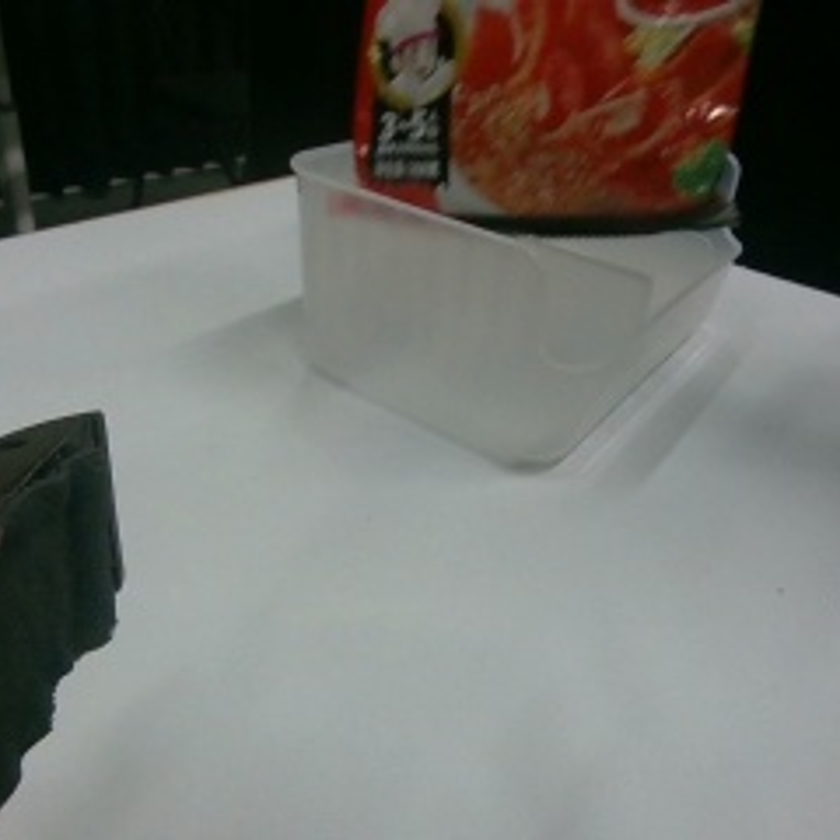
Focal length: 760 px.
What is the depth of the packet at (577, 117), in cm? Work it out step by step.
True span ≈ 14.0 cm
Edge pixels: (355, 117), (736, 117)
Span in pixels = 736 - 355 = 381 px
Distance = focal length × true span / span in pixels = 760 × 14.0 / 381 = 27.9 cm
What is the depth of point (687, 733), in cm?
20.6
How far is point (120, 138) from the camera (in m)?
2.42
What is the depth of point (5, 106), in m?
1.60
